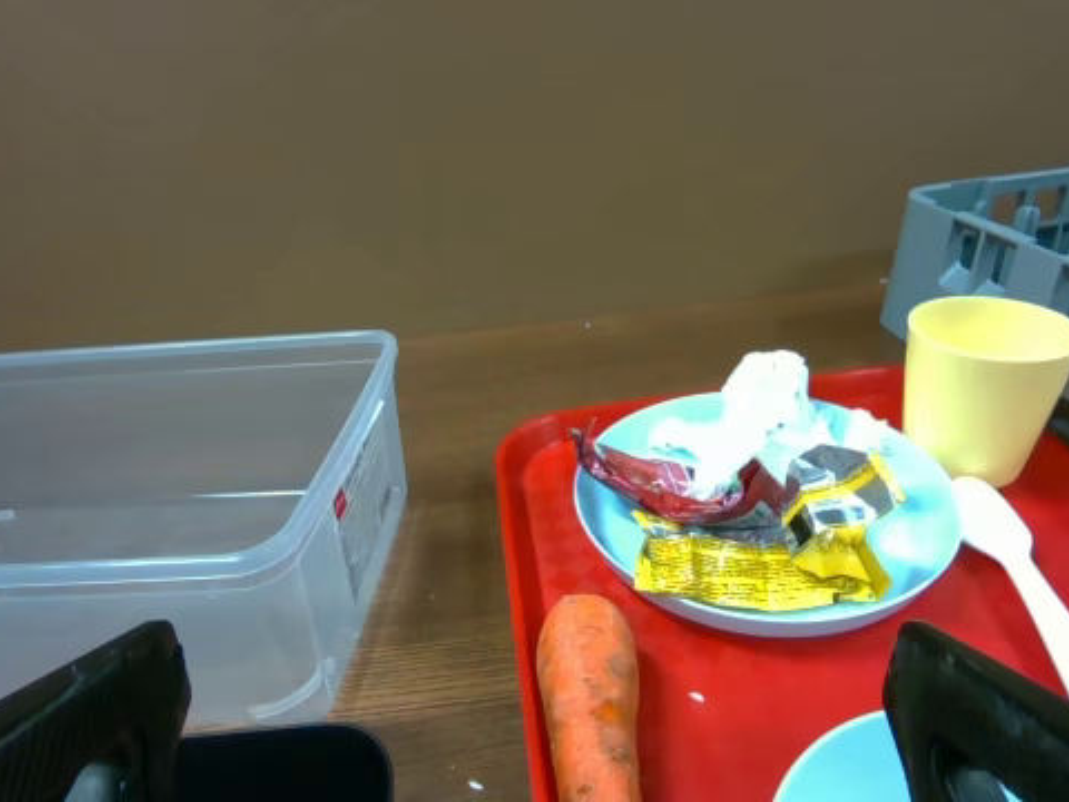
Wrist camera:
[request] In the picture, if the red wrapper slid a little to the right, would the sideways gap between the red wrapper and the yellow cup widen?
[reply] no
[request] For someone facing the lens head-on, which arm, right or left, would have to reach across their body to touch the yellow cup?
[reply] right
